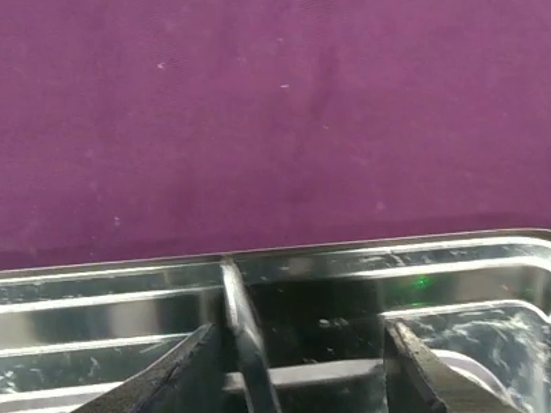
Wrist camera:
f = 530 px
How far is pixel (323, 131) from me, looking through this camera? Measure in millimeters. Number only.
155
What's the depth of pixel (538, 36) in this frame? Measure in millimeters. Number only.
158
the depth at pixel (109, 162)? Measure in millimeters. Number only.
155
how about the thin instrument @ (246, 335), is it farther than 200 millimeters from the camera
no
Find the depth of pixel (23, 77). Measure in millimeters. Number only.
157
How far does the camera sit from pixel (377, 177)? Measure in millimeters. Number only.
154
the depth at pixel (355, 360)? Measure in millimeters. Number only.
150
